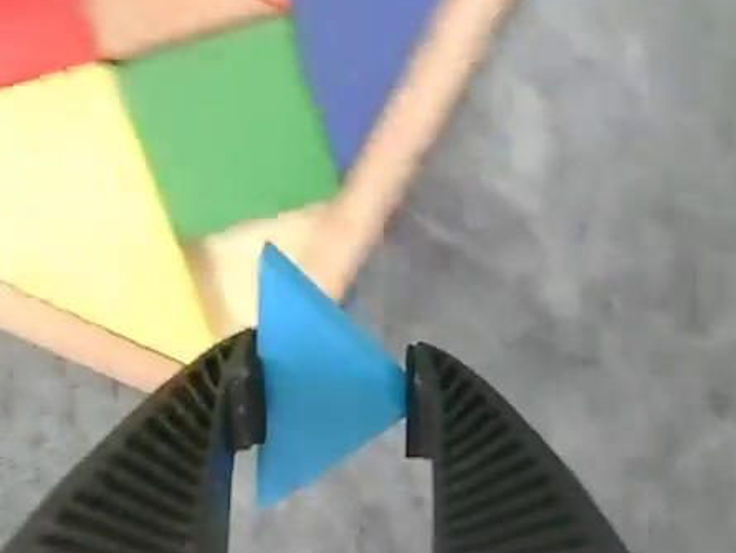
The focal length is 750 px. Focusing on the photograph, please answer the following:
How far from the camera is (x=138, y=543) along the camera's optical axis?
0.085 metres

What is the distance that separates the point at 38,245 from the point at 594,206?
0.124m

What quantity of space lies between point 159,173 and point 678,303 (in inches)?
5.00

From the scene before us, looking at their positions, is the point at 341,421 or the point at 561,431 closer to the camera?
the point at 341,421

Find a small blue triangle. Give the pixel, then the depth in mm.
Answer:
(310,381), 124 mm

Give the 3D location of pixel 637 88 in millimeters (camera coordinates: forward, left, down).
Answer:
(168, -60, -42)

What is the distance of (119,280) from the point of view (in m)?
0.161

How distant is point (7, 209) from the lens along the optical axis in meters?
0.155

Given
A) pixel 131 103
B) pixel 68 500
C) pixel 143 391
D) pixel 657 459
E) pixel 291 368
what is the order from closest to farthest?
pixel 68 500, pixel 291 368, pixel 131 103, pixel 143 391, pixel 657 459

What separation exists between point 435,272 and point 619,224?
4.5 cm

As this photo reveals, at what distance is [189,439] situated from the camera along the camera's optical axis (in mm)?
103

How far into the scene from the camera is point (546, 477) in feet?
0.316

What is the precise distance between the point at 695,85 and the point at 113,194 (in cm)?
13.0

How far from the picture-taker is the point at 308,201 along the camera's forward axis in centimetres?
16.2

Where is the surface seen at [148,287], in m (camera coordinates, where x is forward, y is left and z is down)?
(0.162, 0.048, 0.002)

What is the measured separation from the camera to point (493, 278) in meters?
0.178

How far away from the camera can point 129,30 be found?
14.7 centimetres

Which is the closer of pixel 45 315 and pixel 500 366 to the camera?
pixel 45 315
